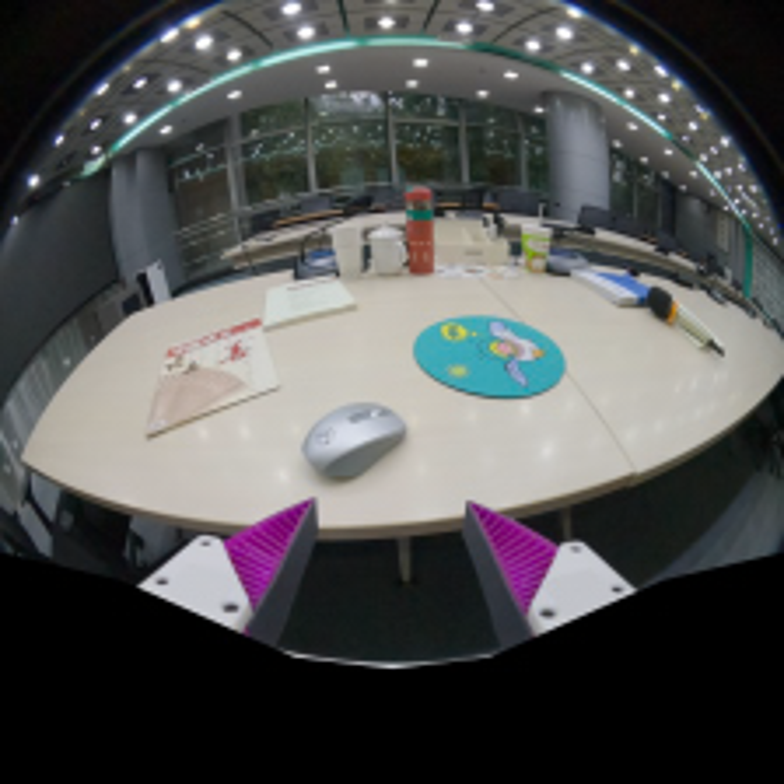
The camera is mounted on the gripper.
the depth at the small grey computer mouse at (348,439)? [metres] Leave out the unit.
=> 0.258
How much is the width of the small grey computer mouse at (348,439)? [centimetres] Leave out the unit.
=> 6.1
